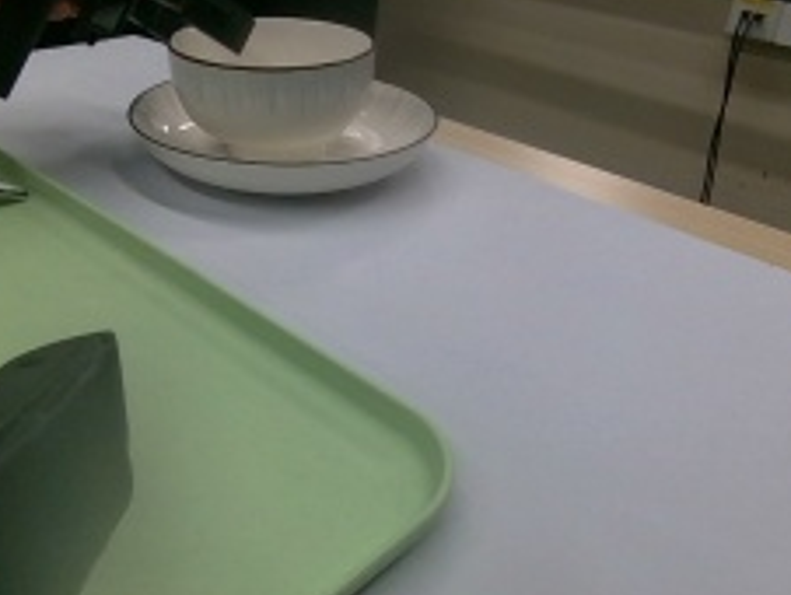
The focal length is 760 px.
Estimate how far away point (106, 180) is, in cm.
42.2
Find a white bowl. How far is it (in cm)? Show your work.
Position in the image: (278, 92)
Opposite edges: (173, 82), (369, 82)
Span in the image = 369 - 173 = 196 px
Actual span ≈ 10.2 cm
Distance = focal length · actual span / span in the image = 760 · 10.2 / 196 = 39.6 cm
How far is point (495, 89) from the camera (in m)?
1.78
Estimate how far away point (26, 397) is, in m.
0.07
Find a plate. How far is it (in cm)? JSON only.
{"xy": [201, 152], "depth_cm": 42.4}
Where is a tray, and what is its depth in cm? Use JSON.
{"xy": [292, 467], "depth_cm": 24.0}
